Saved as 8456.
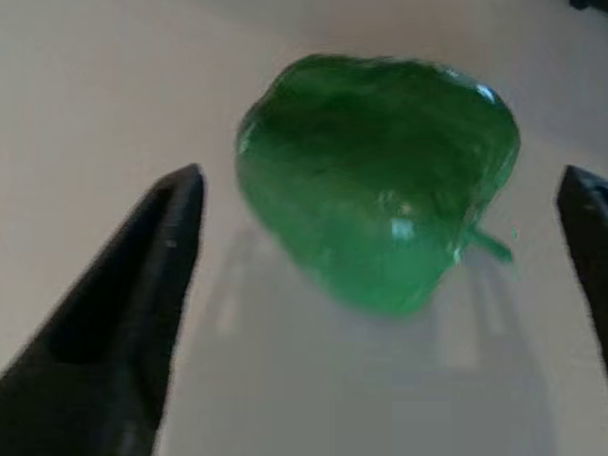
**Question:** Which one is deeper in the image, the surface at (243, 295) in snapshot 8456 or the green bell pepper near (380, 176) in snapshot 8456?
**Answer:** The surface at (243, 295) in snapshot 8456

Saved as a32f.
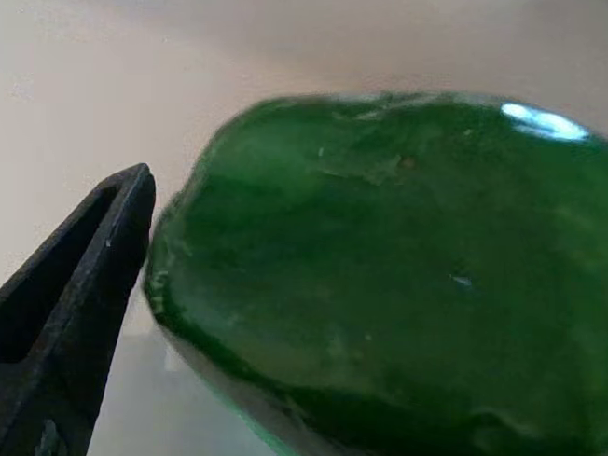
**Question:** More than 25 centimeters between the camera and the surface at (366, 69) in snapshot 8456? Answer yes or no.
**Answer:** No

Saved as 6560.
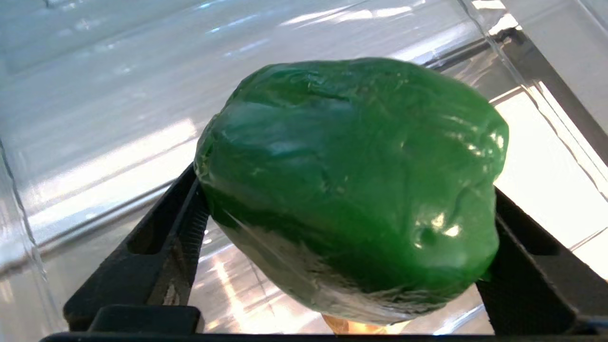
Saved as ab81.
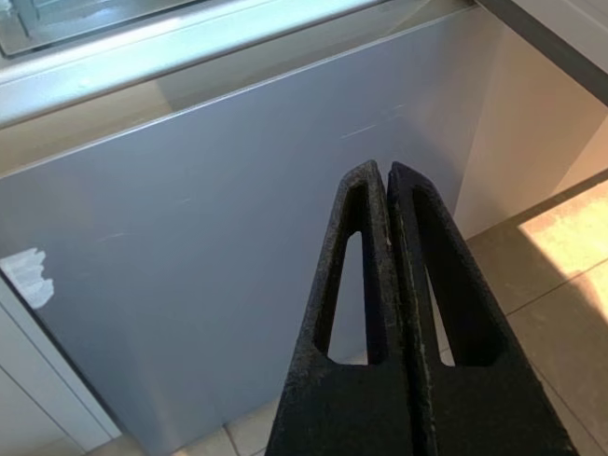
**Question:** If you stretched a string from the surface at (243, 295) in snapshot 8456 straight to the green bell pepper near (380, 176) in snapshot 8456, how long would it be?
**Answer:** Around 7.0 centimeters

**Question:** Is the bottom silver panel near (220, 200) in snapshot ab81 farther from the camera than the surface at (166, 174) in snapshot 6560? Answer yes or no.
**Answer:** Yes

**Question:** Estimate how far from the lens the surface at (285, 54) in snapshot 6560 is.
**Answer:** Around 24.5 centimeters

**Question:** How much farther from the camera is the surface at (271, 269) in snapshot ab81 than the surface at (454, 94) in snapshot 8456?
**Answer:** 65.3 centimeters

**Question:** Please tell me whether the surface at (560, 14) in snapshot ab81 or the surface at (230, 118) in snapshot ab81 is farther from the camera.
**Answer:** The surface at (230, 118) in snapshot ab81

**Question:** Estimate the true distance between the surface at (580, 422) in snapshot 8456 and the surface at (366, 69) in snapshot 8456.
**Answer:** Around 12.9 centimeters

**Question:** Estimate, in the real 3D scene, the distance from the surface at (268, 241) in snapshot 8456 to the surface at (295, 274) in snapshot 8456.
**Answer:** Around 1.6 centimeters

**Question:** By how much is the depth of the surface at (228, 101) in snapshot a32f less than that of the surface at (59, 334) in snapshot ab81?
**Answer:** 52.0 centimeters

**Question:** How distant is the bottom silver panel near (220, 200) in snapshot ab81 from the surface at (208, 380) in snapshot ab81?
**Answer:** Around 40.8 centimeters

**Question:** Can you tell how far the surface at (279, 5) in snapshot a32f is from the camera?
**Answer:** Around 21.2 centimeters

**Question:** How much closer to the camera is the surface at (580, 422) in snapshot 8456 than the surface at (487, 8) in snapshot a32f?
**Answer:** 3.4 centimeters

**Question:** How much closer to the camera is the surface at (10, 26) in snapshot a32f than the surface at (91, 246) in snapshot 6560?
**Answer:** 3.7 centimeters

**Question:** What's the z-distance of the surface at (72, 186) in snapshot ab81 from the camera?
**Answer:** Around 56.2 centimeters

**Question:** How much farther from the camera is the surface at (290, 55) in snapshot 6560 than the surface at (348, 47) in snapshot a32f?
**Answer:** 4.3 centimeters

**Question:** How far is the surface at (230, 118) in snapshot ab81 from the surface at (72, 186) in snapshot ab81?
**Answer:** Around 16.1 centimeters

